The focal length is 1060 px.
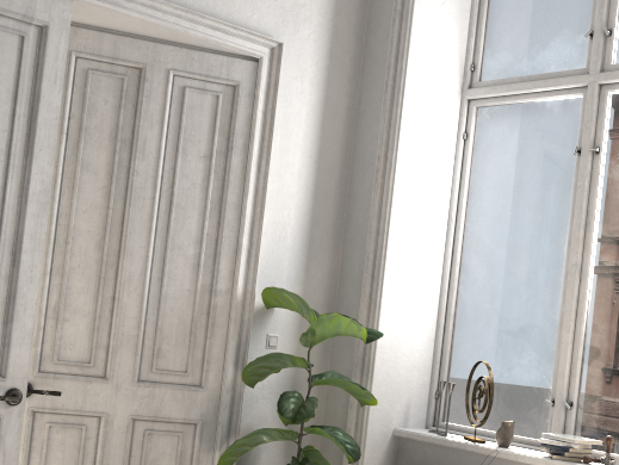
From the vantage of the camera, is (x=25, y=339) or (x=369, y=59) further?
(x=369, y=59)

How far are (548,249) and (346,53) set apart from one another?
5.22ft

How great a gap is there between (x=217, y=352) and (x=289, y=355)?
1.27 ft

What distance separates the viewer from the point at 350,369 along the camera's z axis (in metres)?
5.82

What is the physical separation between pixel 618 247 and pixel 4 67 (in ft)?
9.93

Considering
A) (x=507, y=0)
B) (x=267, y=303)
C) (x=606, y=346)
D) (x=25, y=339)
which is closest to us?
(x=25, y=339)

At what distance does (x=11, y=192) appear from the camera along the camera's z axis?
15.7 feet

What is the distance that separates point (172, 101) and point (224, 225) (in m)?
0.69

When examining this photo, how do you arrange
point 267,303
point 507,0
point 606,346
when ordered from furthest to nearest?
1. point 507,0
2. point 267,303
3. point 606,346

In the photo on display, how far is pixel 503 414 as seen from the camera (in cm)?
560

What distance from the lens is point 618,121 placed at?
534 cm

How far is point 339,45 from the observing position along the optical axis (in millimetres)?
5994

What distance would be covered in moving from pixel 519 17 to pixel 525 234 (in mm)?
1232

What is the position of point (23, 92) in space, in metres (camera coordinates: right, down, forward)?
(-1.28, -0.62, 4.82)

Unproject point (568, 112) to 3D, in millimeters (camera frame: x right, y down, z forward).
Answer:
(1364, -629, 5587)

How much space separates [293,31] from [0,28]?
1651 millimetres

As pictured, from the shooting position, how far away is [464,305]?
5.93 meters

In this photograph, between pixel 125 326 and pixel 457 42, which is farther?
pixel 457 42

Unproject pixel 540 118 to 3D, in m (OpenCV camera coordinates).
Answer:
(1.25, -0.61, 5.72)

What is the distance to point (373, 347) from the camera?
569cm

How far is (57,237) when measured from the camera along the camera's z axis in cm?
530

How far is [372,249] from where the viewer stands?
5.79m

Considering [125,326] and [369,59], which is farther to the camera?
[369,59]
